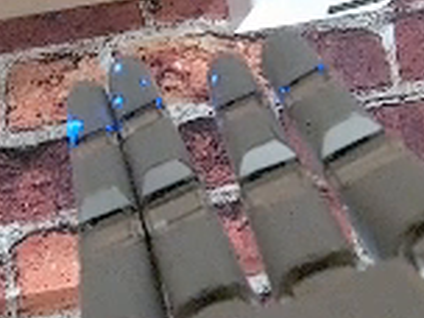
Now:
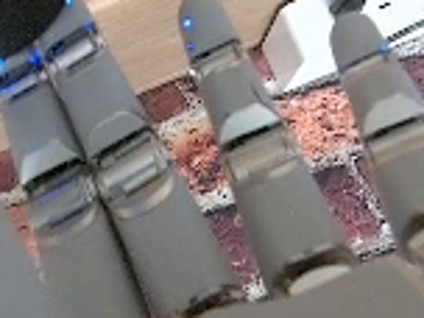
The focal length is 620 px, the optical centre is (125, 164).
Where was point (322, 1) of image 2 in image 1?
out of view
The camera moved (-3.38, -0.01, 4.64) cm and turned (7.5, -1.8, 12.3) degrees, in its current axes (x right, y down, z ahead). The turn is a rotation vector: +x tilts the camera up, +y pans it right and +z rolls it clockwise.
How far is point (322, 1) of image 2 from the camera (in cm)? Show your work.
Match in image 1: out of view, so can't triangulate
Estimated depth ~ 46.3 cm
